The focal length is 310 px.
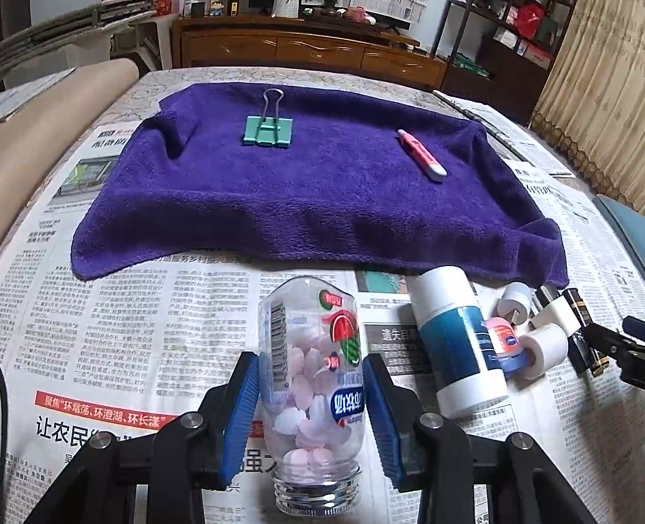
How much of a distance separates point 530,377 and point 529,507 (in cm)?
13.6

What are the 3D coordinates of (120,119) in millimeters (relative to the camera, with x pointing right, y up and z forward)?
(-236, 175, 288)

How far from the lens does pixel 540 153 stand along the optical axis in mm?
458

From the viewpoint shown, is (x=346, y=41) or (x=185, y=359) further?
(x=346, y=41)

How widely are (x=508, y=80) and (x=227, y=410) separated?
2.850m

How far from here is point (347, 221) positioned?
0.170m

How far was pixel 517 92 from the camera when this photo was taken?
1.985 metres

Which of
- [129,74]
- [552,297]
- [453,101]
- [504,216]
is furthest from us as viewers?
[453,101]

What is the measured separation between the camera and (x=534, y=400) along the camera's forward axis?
148mm

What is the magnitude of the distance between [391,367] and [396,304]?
0.039 metres

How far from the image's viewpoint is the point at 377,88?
0.459 m

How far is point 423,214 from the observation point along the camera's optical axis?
0.176 metres

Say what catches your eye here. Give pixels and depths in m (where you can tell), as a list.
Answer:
- newspaper-covered counter (111, 335): 0.133 m
- green binder clip (266, 128): 0.255 m
- pink pen (419, 159): 0.281 m
- clear plastic candy bottle (312, 386)
- fluffy purple towel (315, 203): 0.166 m

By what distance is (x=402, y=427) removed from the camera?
6.9 centimetres

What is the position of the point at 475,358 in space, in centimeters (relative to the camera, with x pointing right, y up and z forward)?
(6.9, -4.2, 12.4)

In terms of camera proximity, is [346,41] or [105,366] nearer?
[105,366]

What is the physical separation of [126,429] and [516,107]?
302.1cm

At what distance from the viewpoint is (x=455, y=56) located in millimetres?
1777
